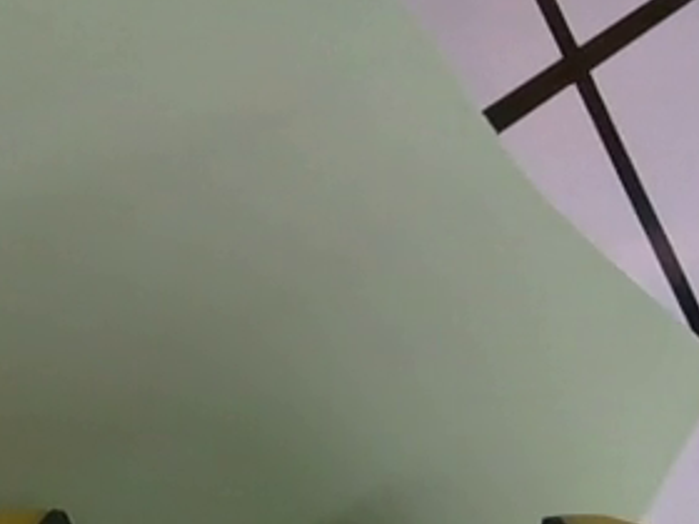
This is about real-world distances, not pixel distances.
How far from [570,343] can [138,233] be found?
0.065 meters

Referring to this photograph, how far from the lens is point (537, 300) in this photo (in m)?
0.137

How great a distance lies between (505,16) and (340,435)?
0.063 meters

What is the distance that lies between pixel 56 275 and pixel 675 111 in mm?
102

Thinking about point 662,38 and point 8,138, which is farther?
point 662,38

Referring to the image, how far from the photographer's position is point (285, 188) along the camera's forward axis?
0.380 ft

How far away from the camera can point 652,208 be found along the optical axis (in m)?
0.151

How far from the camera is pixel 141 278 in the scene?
0.105 metres

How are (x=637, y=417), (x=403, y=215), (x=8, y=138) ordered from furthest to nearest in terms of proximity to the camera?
1. (x=637, y=417)
2. (x=403, y=215)
3. (x=8, y=138)

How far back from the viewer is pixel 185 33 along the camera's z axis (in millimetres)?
110

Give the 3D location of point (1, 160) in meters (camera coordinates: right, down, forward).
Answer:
(-0.035, -0.010, 0.097)

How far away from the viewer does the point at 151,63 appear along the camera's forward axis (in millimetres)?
107

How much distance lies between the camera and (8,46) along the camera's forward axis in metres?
0.099

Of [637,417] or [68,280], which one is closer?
[68,280]

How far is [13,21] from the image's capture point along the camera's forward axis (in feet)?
0.325

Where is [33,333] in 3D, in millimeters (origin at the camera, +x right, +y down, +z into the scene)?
(-32, 7, 98)

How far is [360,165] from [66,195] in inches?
1.48

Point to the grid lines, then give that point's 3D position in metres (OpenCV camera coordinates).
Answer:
(600, 46), at (0.037, -0.032, 0.148)
